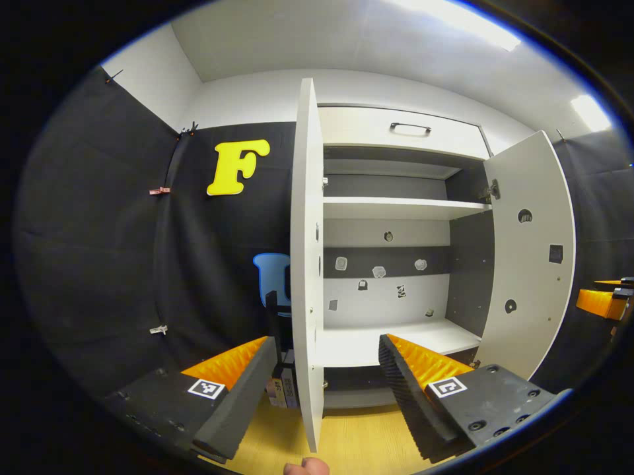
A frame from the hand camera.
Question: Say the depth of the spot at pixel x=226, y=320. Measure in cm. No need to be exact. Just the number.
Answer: 19

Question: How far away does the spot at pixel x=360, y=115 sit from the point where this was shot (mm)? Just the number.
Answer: 116

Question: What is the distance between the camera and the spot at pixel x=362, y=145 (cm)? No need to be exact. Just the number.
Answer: 11

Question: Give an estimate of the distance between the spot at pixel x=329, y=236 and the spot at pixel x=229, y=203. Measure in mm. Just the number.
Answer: 112

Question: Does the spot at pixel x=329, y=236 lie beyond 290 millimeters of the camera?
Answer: No.

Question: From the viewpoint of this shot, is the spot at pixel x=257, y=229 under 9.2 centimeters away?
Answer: No.

